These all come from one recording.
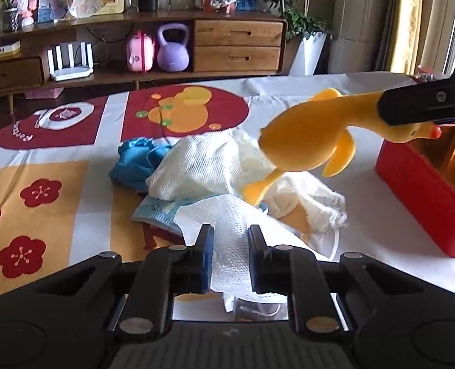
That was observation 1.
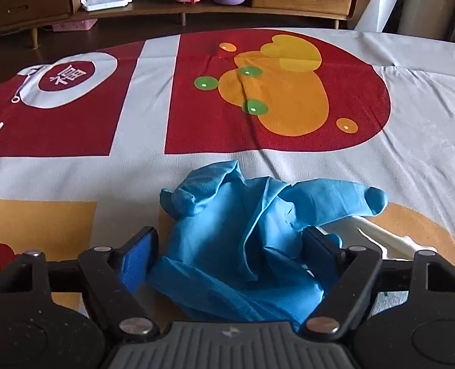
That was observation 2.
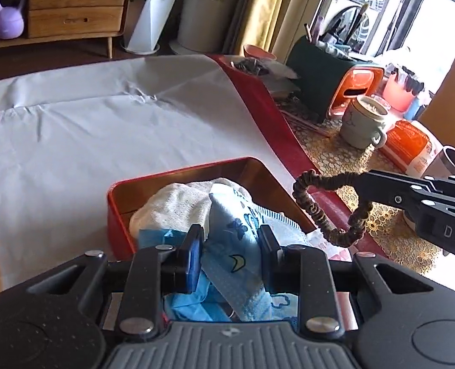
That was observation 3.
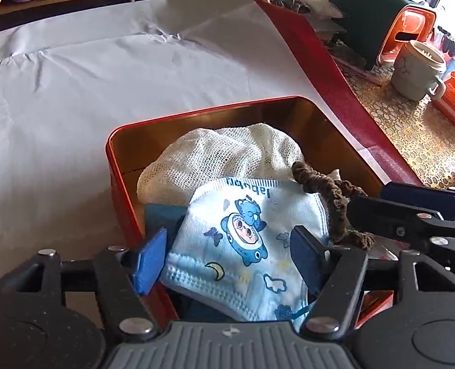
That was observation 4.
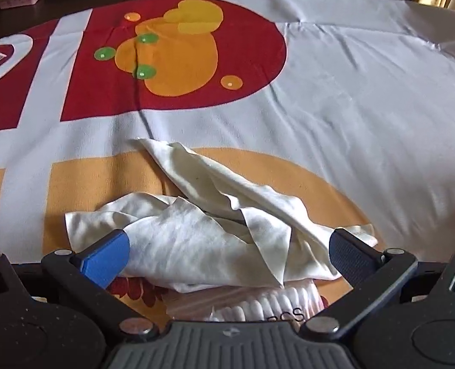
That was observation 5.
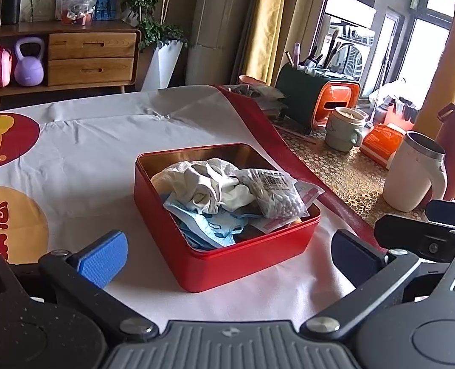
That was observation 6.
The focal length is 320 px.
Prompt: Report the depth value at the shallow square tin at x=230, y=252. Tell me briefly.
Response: Close to 0.307 metres.

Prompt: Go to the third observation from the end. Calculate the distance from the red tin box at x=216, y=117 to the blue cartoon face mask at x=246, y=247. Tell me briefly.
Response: Around 0.117 metres.

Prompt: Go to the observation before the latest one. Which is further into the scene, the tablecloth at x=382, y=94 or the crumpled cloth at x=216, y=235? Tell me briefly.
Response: I'd go with the tablecloth.

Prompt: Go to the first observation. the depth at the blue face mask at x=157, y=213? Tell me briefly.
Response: I'd say 0.301 metres.

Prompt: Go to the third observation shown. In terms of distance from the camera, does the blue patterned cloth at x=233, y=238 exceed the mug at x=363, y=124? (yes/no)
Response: No.

